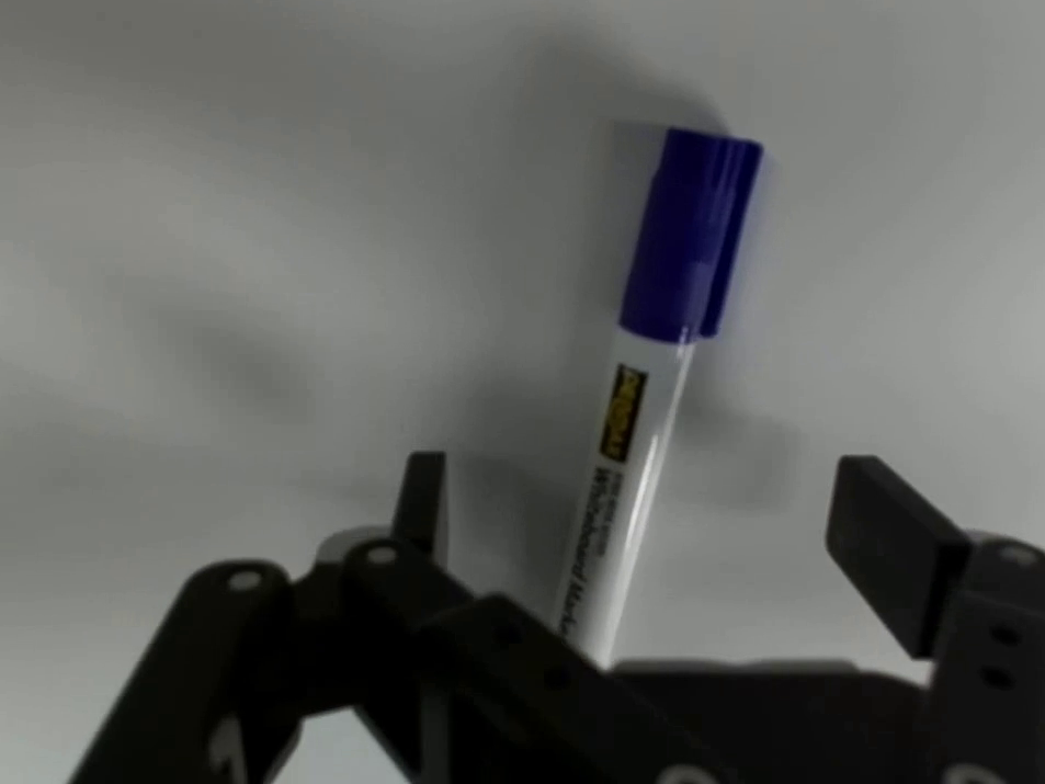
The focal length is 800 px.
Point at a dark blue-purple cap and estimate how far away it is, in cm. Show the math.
Location: (707, 168)
Edge pixels: (663, 342), (715, 136)
Size in the image = sqrt((715 - 663)^2 + (342 - 136)^2) = 212 px
True size ≈ 3.7 cm
Distance = focal length * true size / size in the image = 800 * 3.7 / 212 = 14.0 cm
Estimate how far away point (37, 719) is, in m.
0.205
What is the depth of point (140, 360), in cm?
16.8
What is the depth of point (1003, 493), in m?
0.176
